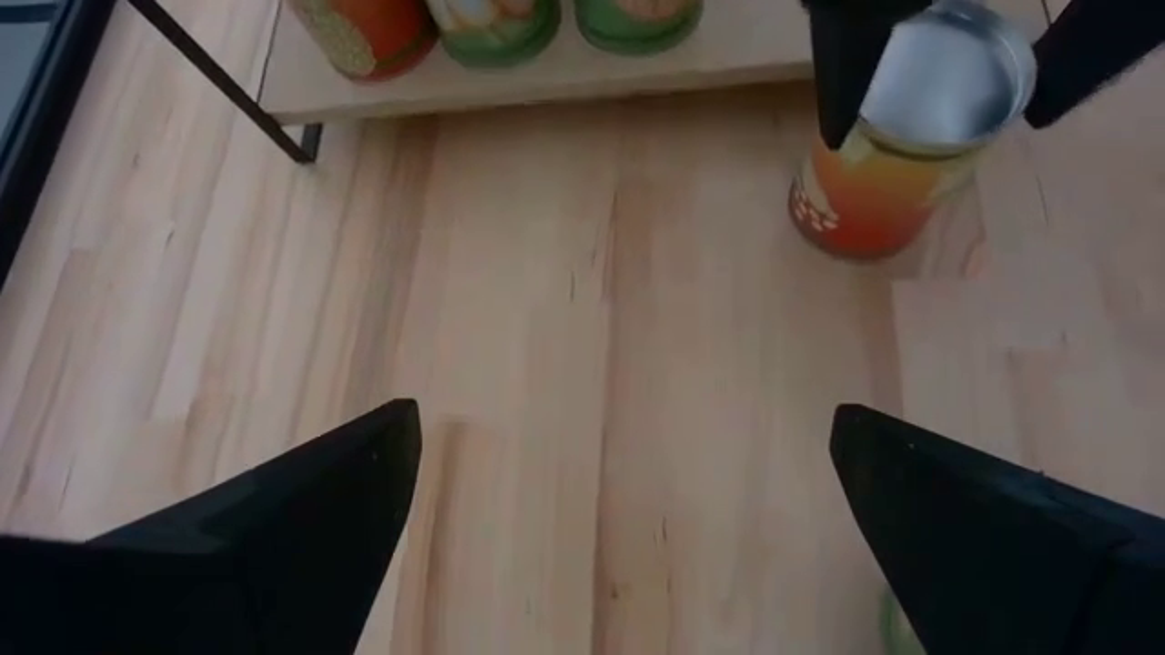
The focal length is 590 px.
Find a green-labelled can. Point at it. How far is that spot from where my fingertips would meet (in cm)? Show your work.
Where the fingertips would meet: pixel (641, 436), depth ≈ 11.0 cm
Green-labelled can: pixel (625, 26), depth ≈ 28.9 cm
Ahead = object depth − fingertip depth = 28.9 − 11.0 = 17.9 cm
Right of the fingertips ≈ 0.9 cm
Down from the fingertips ≈ -17.1 cm
Straight-line distance = √(ahead² + right² + down²) = √(17.9² + 0.9² + (-17.1)²) = 24.8 cm
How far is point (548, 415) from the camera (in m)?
0.293
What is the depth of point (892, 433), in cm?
9.1
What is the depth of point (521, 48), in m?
0.305
